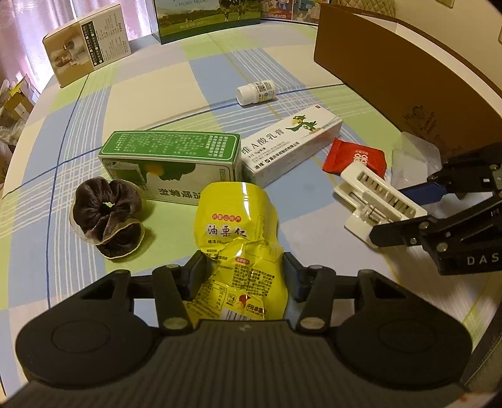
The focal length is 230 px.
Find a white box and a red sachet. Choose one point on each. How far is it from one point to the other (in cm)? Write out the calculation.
White box: at (276, 149), depth: about 19.8 cm
Red sachet: at (344, 153), depth: about 20.8 cm
Offset across the image: about 6.9 cm
Depth offset = 20.8 - 19.8 = 1.0 cm
Total distance = sqrt(offset across the image^2 + depth offset^2) = sqrt(6.9^2 + 1.0^2) = 7.0 cm
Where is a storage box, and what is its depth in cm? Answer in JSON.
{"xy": [171, 164], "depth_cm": 15.8}
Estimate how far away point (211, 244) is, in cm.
14.2
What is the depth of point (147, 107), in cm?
28.3
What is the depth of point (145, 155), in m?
0.157
